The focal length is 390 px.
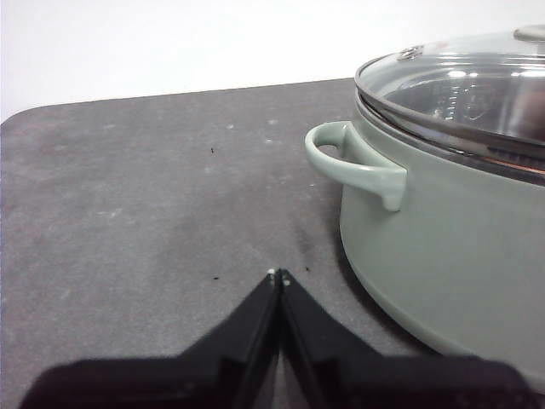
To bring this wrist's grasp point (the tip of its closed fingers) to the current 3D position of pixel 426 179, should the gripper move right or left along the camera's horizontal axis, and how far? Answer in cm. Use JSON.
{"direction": "right", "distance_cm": 7.0}

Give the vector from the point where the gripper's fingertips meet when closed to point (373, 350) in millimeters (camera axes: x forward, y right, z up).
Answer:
(-51, 20, -4)

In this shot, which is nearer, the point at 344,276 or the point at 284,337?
the point at 284,337

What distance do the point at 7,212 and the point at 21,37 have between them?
416 millimetres

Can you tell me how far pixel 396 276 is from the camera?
22.5 cm

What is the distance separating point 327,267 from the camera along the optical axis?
1.022 feet

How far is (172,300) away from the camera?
28.8cm

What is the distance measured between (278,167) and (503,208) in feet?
1.046

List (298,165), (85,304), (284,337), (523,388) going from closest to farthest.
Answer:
(523,388) < (284,337) < (85,304) < (298,165)

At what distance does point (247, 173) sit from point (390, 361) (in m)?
0.406

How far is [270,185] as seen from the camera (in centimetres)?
42.8

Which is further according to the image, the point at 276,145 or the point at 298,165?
the point at 276,145

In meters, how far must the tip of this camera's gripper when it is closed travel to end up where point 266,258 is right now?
0.192

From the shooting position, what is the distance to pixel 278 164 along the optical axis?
470mm

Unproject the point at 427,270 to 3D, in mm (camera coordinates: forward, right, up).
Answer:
(203, 78, -34)

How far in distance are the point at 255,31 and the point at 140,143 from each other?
318mm

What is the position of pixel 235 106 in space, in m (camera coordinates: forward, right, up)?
(0.664, -0.075, 0.170)

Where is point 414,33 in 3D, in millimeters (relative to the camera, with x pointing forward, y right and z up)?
(740, 258, 327)

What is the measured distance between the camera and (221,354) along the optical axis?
0.079 metres

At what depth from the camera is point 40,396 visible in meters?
0.052

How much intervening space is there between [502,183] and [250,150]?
377 millimetres

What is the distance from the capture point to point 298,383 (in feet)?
0.298

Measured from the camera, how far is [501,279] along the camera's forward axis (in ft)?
0.573

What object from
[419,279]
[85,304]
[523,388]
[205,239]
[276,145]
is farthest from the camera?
[276,145]

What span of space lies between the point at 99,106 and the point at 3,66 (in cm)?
17.0

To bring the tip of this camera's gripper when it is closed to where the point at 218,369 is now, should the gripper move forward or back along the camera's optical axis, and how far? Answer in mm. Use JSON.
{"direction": "back", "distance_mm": 78}

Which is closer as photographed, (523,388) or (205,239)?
(523,388)
